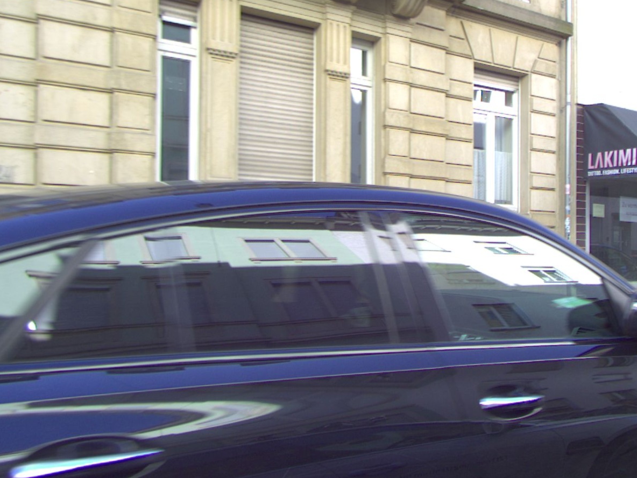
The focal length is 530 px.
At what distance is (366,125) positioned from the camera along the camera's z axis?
6900mm

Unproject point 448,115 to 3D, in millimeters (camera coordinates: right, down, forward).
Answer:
(1817, -1656, 7272)

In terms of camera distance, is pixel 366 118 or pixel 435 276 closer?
pixel 435 276

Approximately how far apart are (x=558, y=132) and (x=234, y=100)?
533 centimetres

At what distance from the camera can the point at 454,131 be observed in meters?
7.30

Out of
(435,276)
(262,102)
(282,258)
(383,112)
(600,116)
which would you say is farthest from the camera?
(600,116)

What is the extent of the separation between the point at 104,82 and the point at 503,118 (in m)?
6.02

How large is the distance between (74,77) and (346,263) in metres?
4.69

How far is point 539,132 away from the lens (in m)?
8.07

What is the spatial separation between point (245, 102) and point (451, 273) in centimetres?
505

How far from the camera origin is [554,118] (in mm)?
8252

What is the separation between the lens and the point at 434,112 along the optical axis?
277 inches

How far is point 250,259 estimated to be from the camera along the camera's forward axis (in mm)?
1444

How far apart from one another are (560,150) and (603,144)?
650mm

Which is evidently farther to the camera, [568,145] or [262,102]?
[568,145]

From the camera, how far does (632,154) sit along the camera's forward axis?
7.62 m

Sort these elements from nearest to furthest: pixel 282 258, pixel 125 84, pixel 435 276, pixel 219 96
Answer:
pixel 282 258 < pixel 435 276 < pixel 125 84 < pixel 219 96

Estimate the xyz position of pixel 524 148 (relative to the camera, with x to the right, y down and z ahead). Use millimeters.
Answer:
(3188, -1333, 7928)

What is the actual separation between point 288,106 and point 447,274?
17.0 feet

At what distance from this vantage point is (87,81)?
5322 millimetres

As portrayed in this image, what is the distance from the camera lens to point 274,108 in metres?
6.28

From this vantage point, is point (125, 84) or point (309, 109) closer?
point (125, 84)

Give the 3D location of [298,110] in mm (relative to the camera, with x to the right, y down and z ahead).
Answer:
(-229, -1485, 6444)
